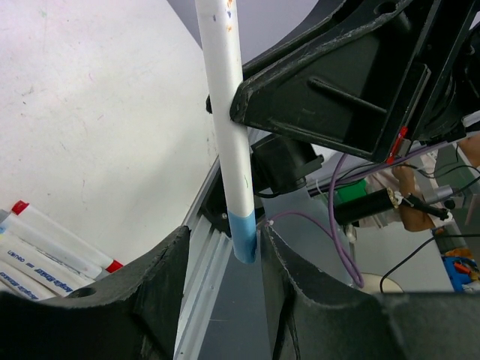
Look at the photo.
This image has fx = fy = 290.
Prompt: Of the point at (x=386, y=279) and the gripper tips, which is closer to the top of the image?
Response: The gripper tips

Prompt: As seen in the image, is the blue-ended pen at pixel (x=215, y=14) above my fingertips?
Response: Yes

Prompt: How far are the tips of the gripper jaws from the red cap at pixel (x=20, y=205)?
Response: Around 19.3 cm

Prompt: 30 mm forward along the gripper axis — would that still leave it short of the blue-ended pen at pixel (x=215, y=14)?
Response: No

